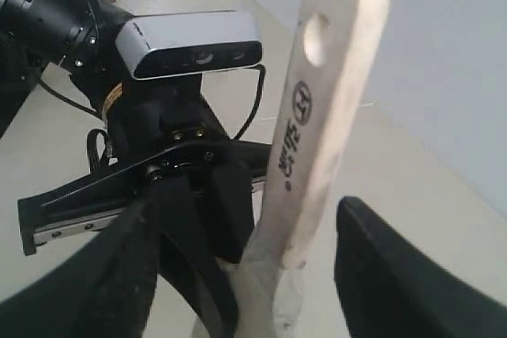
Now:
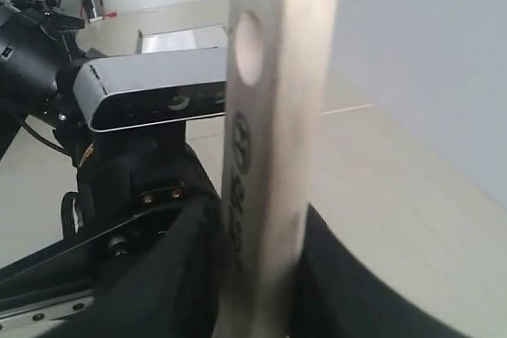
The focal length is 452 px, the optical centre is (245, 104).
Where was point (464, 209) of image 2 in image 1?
[460, 206]
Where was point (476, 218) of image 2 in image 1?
[471, 215]
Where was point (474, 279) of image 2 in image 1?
[468, 274]
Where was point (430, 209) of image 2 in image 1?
[427, 205]
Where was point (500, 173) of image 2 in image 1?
[496, 172]
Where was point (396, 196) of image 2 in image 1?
[394, 191]
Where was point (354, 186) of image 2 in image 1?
[352, 180]
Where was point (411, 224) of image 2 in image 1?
[408, 219]
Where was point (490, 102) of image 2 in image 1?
[491, 102]
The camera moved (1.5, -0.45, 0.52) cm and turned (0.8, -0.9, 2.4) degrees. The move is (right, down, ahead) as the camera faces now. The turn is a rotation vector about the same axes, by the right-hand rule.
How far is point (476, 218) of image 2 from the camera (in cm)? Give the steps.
Same point in image 1: (471, 215)
Lens distortion: small
With the camera's turn undone = (471, 215) rotated by (-0.8, 0.9, -2.4) degrees = (485, 213)
Shift in x = 485 - 476 = 9 px, too small to triangulate
Depth ≈ 53.1 cm
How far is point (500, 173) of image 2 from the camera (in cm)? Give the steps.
Same point in image 1: (496, 172)
Lens distortion: small
With the camera's turn undone = (496, 172) rotated by (-0.8, 0.9, -2.4) degrees = (509, 168)
Shift in x = 509 - 500 = 9 px, too small to triangulate
Depth ≈ 54.4 cm
